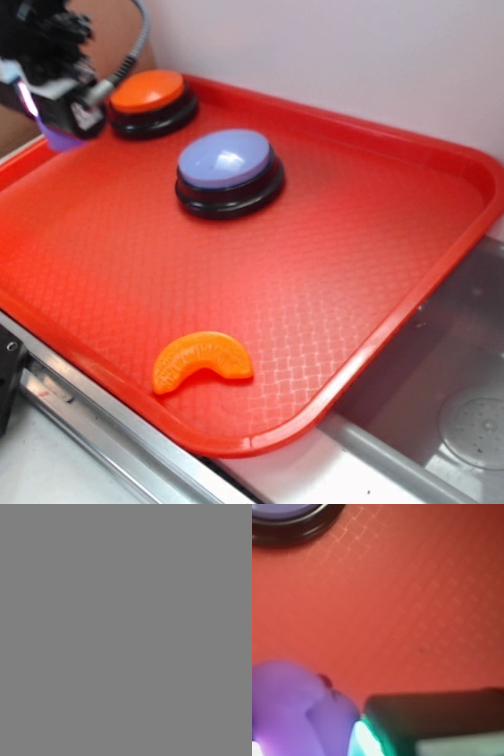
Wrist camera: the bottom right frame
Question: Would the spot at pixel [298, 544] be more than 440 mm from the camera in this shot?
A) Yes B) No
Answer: B

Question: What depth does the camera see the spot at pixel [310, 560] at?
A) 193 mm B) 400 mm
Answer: A

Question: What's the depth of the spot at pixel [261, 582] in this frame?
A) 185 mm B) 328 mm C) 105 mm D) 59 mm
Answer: A

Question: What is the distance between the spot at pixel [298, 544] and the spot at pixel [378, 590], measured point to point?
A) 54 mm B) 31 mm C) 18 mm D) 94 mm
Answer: A

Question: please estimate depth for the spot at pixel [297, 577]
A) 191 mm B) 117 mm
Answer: A

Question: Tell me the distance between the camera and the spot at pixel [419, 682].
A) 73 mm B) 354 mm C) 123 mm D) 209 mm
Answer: D

